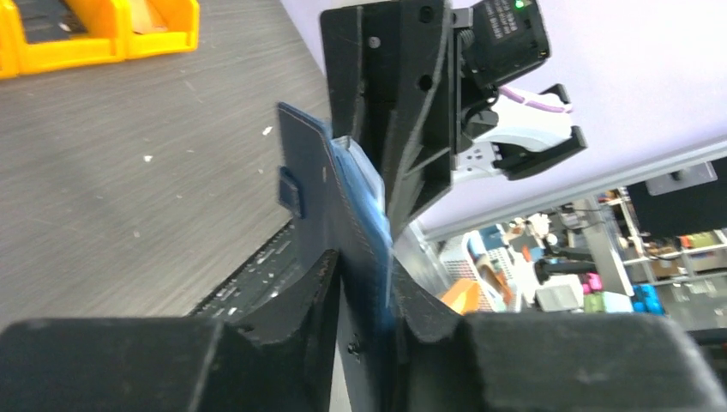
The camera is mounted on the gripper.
Let me know the depth of the point at (442,293).
The point at (442,293) sits about 1.008 meters away.

What's the depth of the point at (77,246) in this frame?
Looks like 0.395 meters.

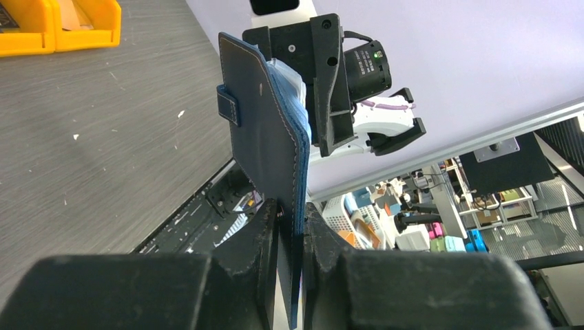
Let me know the depth of the point at (562,280).
The point at (562,280) sits about 4.036 meters away.

What's the depth of the point at (95,176) in this frame?
Looks like 0.454 meters.

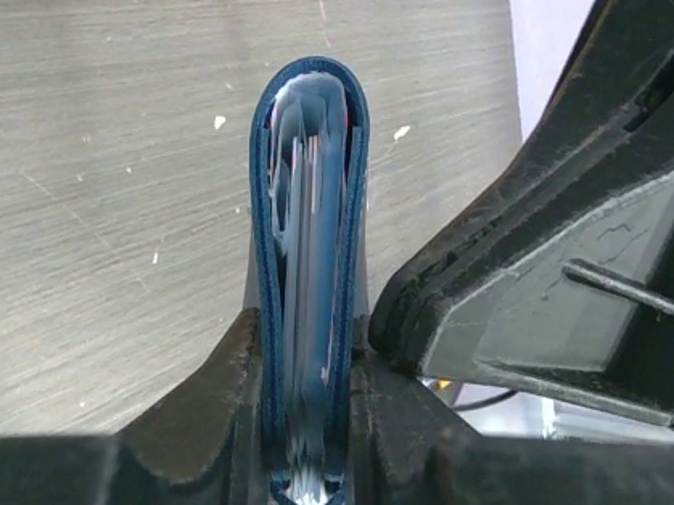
Let me know the depth of the point at (394,248).
The point at (394,248) sits about 0.657 meters away.

What's the depth of the point at (369,449) in this frame?
Looks like 0.075 meters.

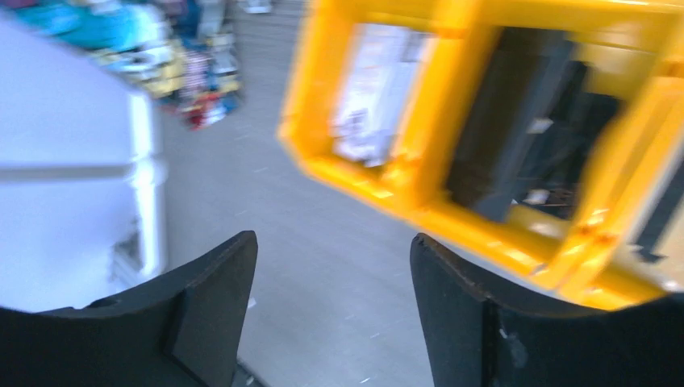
Let me know the depth of the point at (200,191).
The point at (200,191) sits about 0.532 meters away.

What's the depth of the point at (114,177) in this frame?
Looks like 0.535 meters.

